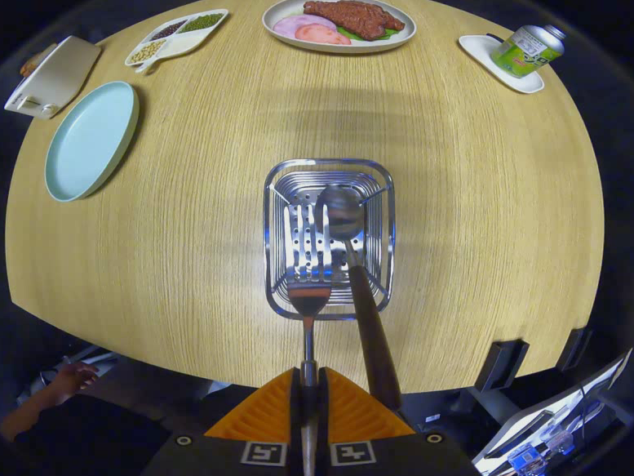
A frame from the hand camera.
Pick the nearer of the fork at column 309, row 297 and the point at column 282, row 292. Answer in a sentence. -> Pretty sure it's the fork at column 309, row 297.
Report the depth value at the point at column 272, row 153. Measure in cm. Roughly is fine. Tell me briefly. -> Maybe 25 centimeters.
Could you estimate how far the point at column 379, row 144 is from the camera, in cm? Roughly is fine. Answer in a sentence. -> It's roughly 25 centimeters from the lens.
